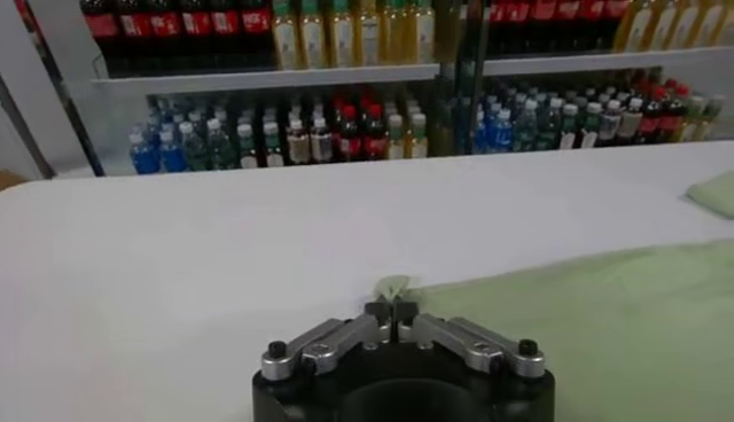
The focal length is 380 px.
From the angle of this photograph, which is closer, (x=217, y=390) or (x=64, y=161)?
(x=217, y=390)

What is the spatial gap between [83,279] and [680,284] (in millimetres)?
396

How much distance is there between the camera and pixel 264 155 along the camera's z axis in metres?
1.12

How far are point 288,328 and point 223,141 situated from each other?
939 millimetres

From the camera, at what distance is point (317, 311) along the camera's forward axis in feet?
0.76

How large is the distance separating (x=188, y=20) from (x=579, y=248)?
98.1 cm

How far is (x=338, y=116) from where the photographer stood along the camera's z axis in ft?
3.55

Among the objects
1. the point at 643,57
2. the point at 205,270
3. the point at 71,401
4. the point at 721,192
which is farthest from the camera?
the point at 643,57

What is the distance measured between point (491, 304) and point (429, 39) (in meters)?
0.92

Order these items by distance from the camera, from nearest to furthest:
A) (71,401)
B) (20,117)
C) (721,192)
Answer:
(71,401)
(721,192)
(20,117)

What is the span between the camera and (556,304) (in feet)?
0.77

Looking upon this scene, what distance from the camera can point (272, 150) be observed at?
3.555ft

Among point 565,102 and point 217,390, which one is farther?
point 565,102

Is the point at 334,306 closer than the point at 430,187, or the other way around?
the point at 334,306

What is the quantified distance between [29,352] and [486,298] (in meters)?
0.27

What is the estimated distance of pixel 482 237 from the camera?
282 millimetres

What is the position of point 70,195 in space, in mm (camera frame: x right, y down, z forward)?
(-262, -19, 331)

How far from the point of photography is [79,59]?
90.0 cm

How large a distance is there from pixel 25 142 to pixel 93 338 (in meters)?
1.84

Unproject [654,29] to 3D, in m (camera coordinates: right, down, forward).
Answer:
(0.811, -0.530, 1.058)

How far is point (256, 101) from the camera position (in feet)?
3.86

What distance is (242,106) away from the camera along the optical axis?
1.16 m

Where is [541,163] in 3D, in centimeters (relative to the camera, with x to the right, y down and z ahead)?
(17.3, -5.3, 37.2)
